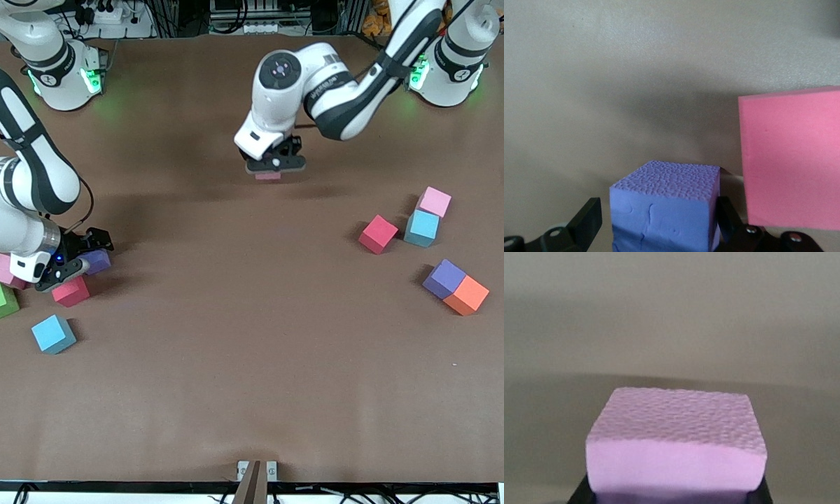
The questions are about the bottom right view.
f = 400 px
Say the depth of the spot at pixel (824, 348). Answer in cm. Answer in JSON. Answer: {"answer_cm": 22.9}
Say the depth of the pink block located at (675, 449). Answer in cm. Answer in JSON. Answer: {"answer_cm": 13.5}
Say the depth of the spot at pixel (771, 417). Answer in cm. Answer in JSON. Answer: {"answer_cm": 24.5}
Say the depth of the spot at pixel (615, 328). Answer in cm. Answer in JSON. Answer: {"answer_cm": 23.0}
